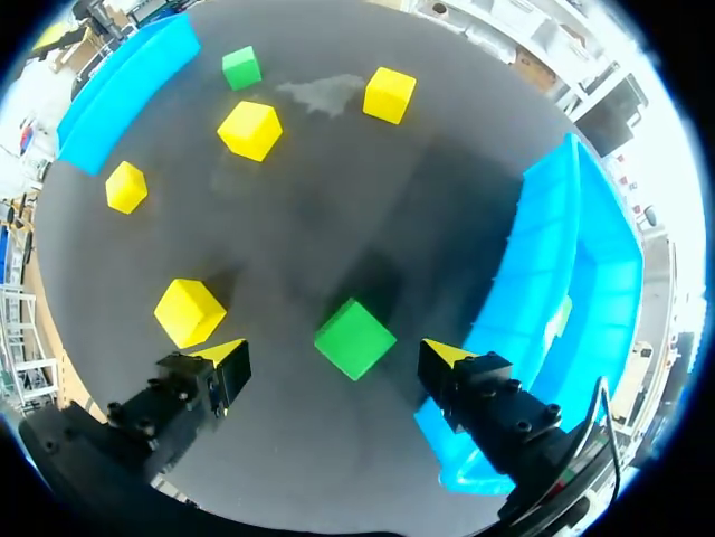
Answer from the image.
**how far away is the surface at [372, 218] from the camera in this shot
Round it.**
It's roughly 15 centimeters from the lens.

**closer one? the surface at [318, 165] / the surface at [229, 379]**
Going with the surface at [229, 379].

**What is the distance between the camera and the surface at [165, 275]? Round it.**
The camera is 14 centimeters from the surface at [165, 275].

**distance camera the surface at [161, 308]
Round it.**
Looks like 11 centimeters.

